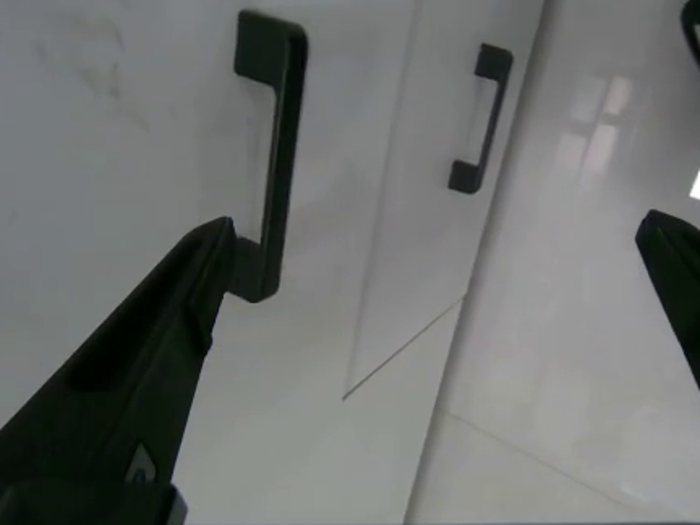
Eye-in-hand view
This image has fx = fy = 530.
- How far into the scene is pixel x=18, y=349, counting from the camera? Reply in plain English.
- Pixel x=18, y=349 is at a depth of 154 mm.
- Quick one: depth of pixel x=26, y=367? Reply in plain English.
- From the viewpoint of this photo, pixel x=26, y=367 is 158 mm away.
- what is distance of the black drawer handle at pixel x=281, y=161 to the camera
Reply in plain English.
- The depth of the black drawer handle at pixel x=281, y=161 is 190 mm.
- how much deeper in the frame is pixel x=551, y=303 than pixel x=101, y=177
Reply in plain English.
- Subtracting the depth of pixel x=101, y=177 from that of pixel x=551, y=303 gives 408 mm.
